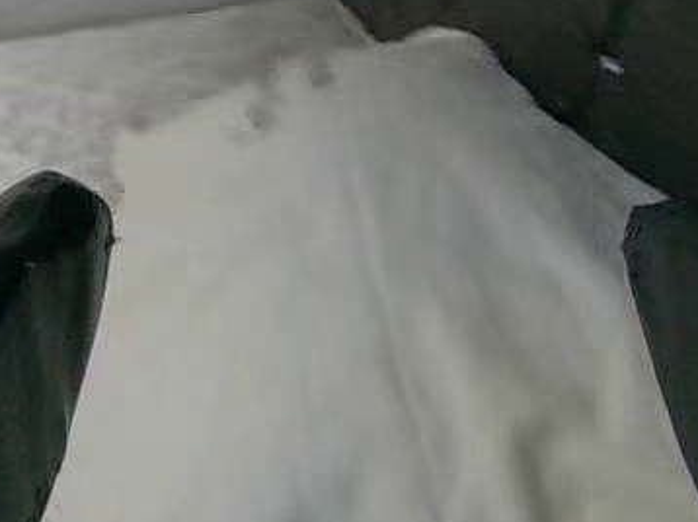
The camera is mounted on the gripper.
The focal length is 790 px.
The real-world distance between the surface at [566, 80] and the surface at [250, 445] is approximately 346mm.
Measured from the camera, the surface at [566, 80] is 511mm away.
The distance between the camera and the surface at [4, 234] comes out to 76mm.
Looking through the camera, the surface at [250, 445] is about 268mm away.
